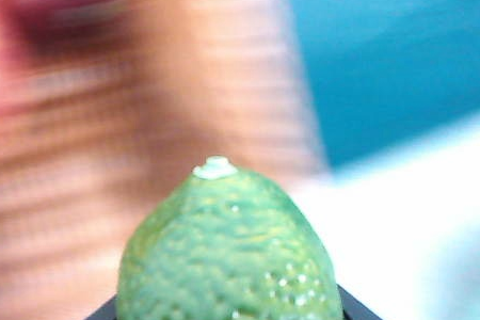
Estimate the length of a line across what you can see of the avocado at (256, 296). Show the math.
Real span ~ 4.5 cm
Edge pixels: (116, 296), (339, 296)
Span in the image = 339 - 116 = 223 px
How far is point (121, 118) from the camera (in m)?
0.24
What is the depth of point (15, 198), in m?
0.22
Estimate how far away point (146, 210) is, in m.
0.24
